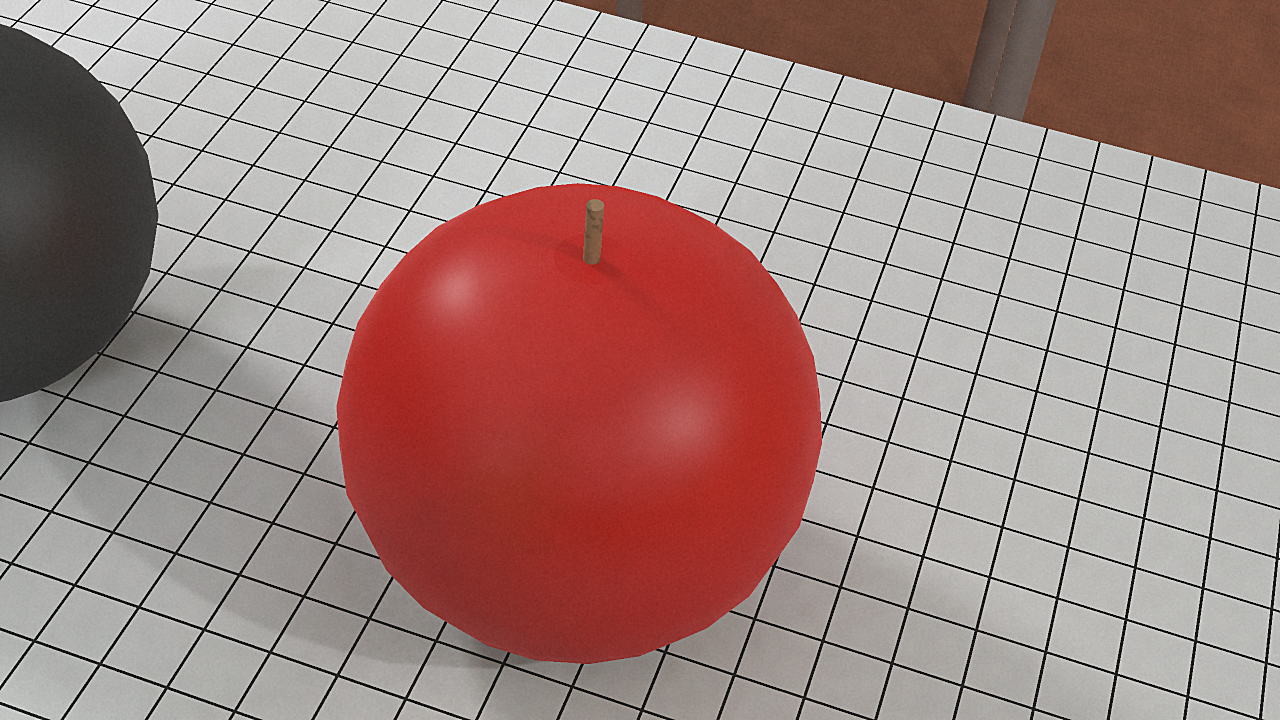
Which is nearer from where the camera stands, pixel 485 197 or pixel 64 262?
pixel 64 262

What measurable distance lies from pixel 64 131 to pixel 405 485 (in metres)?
0.088

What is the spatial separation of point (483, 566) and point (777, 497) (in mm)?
44

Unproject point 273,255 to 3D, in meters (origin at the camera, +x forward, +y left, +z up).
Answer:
(0.346, 0.073, 0.021)

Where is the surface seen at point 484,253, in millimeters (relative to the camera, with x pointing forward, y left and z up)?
(251, 23, 15)

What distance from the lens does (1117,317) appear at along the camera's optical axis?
13.79 inches

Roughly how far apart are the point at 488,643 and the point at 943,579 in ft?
0.278

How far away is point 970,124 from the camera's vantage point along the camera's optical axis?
0.391 meters

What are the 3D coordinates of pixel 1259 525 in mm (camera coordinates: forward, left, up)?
(315, -113, -30)

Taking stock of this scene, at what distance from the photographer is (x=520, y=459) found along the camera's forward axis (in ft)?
0.778

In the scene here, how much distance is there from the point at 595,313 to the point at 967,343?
0.402 feet

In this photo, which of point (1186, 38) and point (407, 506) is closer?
point (407, 506)

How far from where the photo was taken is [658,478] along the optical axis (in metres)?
0.238

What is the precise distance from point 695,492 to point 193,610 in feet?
0.313

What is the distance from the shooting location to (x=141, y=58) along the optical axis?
387 millimetres

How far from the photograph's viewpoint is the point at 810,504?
311 mm

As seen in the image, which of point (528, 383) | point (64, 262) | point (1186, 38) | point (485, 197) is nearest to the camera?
point (528, 383)

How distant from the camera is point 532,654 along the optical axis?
25.9cm

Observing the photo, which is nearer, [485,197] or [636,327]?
[636,327]

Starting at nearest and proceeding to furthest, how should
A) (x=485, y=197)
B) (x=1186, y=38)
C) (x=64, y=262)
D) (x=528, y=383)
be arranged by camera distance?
1. (x=528, y=383)
2. (x=64, y=262)
3. (x=485, y=197)
4. (x=1186, y=38)

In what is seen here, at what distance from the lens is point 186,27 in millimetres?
396

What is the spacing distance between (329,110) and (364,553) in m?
0.122

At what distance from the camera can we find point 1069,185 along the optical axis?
37.9 cm
